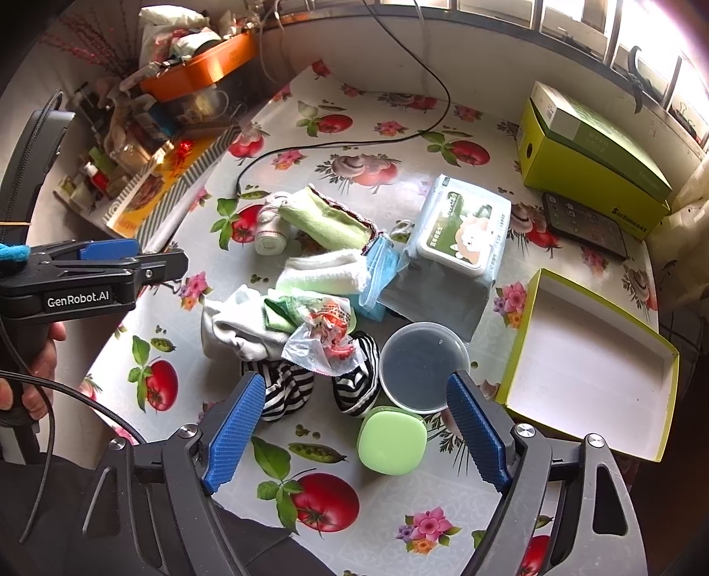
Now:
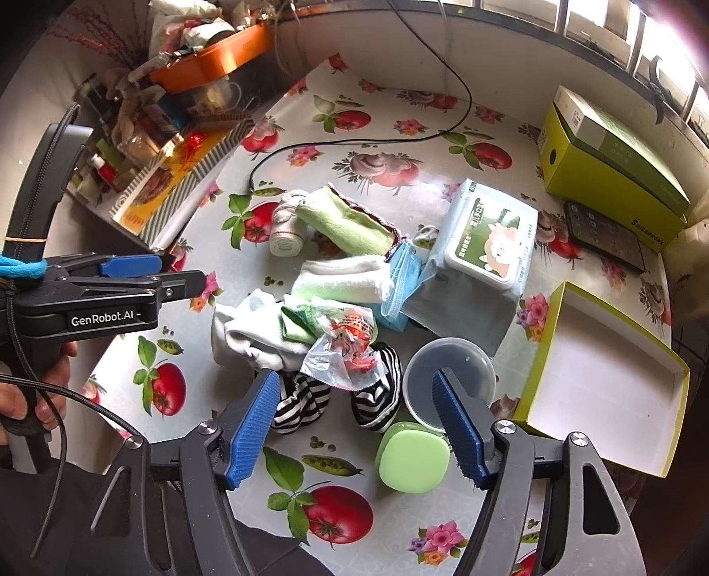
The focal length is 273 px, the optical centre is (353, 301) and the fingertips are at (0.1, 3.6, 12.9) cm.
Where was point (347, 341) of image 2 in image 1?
[325, 328]
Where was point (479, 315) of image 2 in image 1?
[453, 302]
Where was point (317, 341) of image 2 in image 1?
[297, 329]
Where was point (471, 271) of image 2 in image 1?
[442, 259]
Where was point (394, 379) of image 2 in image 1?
[373, 365]
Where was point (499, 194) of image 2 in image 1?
[473, 187]
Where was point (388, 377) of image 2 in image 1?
[367, 363]
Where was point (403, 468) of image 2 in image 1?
[384, 450]
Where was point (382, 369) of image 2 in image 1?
[361, 356]
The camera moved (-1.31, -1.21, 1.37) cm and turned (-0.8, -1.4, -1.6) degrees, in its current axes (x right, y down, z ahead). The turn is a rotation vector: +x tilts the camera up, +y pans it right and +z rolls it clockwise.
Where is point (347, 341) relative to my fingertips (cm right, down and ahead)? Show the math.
In image 1: (325, 328)
Lens distortion: small
Without the rotation = (325, 328) rotated by (0.8, 1.4, 1.6) degrees = (331, 323)
Shift in y = 323 - 341 = -18 px
Pixels from centre = 323 - 301 = 22 px
Depth = (focal length * move down - pixels from centre * move ahead) / shift = (273 * (-1.21) - 22 * 1.37) / (-18) = (-330.33 - 30.14) / (-18) = -360.47 / (-18) = 20.0 cm
Right of the camera = (x - centre x) * depth / focal length = (347 - 353) * 20.0 / 273 = -0.4 cm
Down from the camera = (y - centre y) * depth / focal length = (341 - 301) * 20.0 / 273 = 2.9 cm
Offset = (right, down, depth) - fingertips = (-0.4, 2.9, 20.0) - (0.1, 3.6, 12.9) = (-0.5, -0.7, 7.1) cm
Between the fingers? no
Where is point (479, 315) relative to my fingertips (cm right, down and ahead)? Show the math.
In image 1: (453, 302)
Lens distortion: too large to triangulate
Depth by eye ≈ 21.3 cm
Right of the camera ≈ 10.6 cm
Down from the camera ≈ 1.2 cm
Offset = (right, down, depth) - fingertips = (10.6, 1.2, 21.3) - (0.1, 3.6, 12.9) = (10.5, -2.4, 8.4) cm
Between the fingers? no
